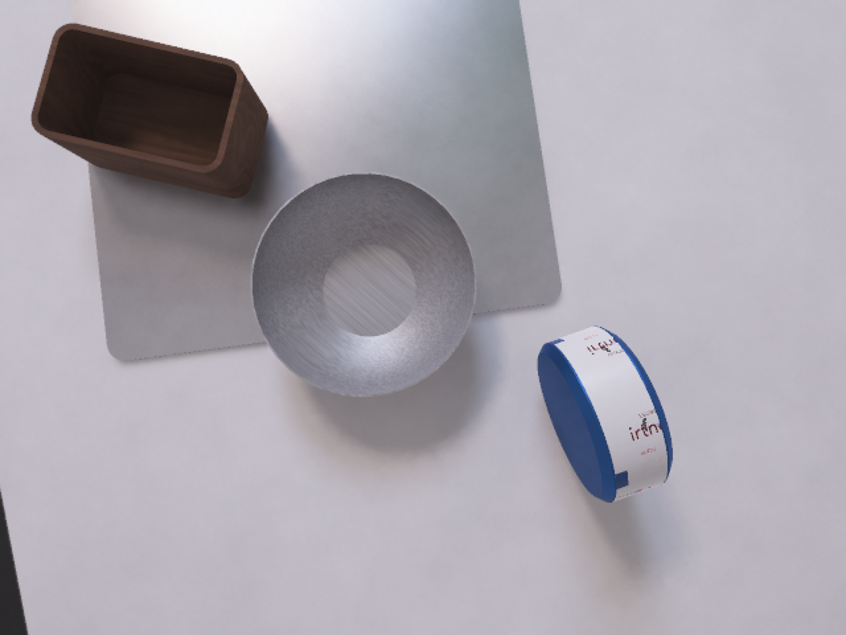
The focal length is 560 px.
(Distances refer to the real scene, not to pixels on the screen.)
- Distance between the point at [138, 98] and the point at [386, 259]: 17.7 cm
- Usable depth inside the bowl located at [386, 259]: 3.6 cm
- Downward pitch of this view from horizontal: 87 degrees
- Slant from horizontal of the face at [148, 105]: 0 degrees
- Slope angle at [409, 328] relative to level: 30 degrees
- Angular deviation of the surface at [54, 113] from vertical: 0 degrees
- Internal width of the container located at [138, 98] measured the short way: 5.5 cm
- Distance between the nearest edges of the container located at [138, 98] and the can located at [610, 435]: 19.1 cm
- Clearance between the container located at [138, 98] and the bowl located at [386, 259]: 3.5 cm
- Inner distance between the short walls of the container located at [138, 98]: 9.4 cm
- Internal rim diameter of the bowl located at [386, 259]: 11.7 cm
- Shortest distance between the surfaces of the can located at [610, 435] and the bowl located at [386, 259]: 4.1 cm
